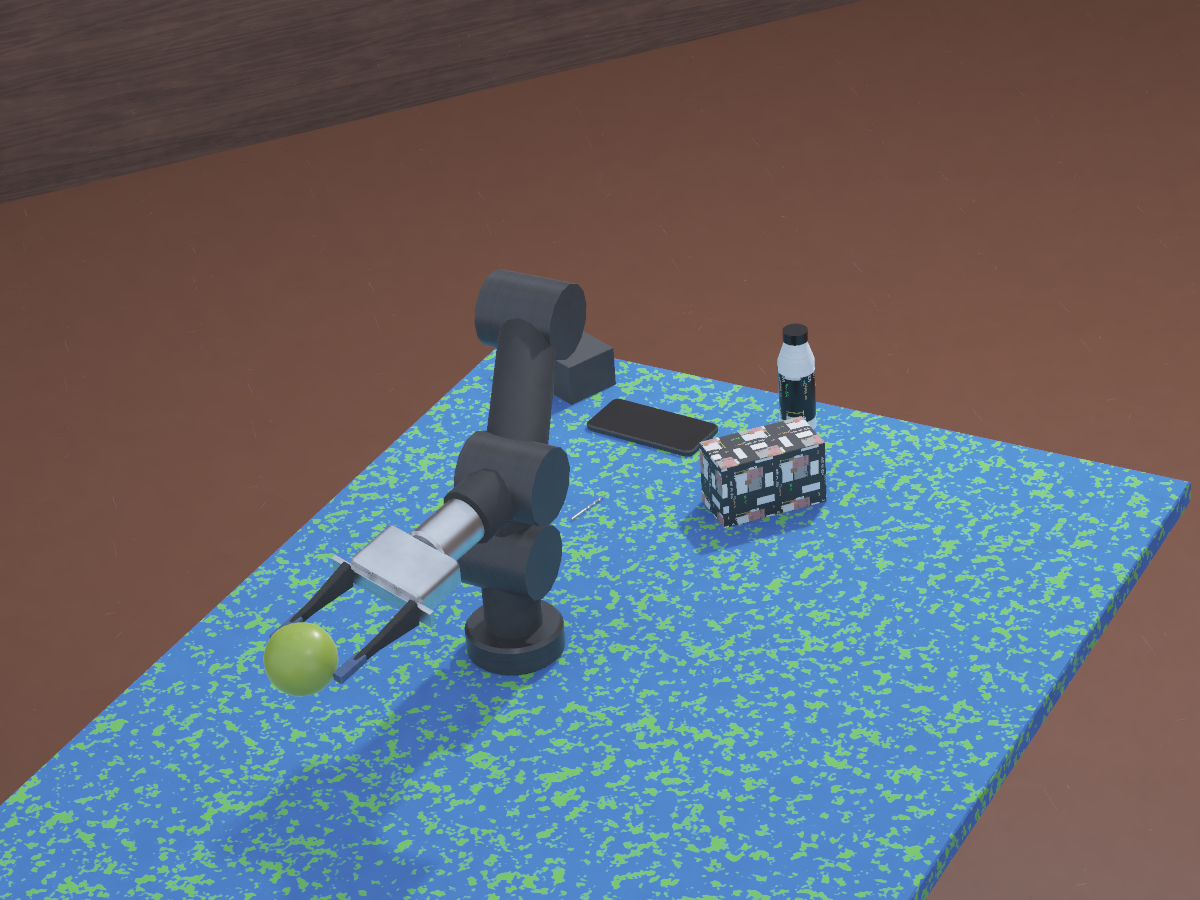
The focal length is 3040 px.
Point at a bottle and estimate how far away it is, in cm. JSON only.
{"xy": [796, 376], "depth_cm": 358.3}
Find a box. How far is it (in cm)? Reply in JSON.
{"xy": [763, 471], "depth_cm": 344.1}
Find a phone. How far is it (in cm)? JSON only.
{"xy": [652, 427], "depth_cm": 364.3}
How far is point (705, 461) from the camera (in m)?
3.465
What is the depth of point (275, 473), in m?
4.894
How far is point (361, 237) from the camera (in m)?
5.580
